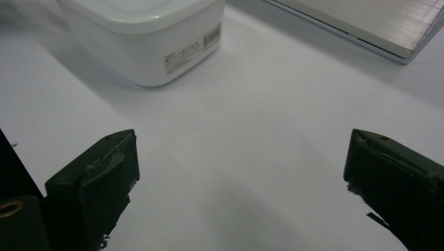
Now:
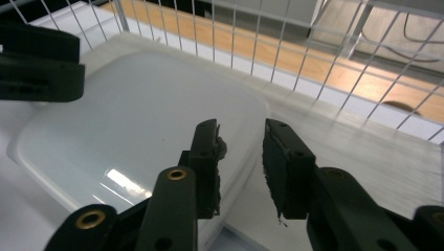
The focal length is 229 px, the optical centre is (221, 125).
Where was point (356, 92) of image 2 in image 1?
out of view
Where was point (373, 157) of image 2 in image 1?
out of view
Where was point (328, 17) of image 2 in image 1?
out of view
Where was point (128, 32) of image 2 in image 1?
out of view
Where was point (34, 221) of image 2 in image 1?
out of view
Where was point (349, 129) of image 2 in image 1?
out of view
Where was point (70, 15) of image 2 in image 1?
out of view
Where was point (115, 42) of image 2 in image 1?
out of view
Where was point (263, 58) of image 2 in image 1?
out of view
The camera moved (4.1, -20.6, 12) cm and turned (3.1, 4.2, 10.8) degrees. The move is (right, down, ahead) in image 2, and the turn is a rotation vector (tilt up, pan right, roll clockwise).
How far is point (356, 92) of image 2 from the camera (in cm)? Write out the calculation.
Match in image 1: out of view, so can't triangulate
Depth by eye ≈ 28.0 cm
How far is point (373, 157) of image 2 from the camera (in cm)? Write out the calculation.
Match in image 1: out of view, so can't triangulate
Depth by eye ≈ 18.6 cm
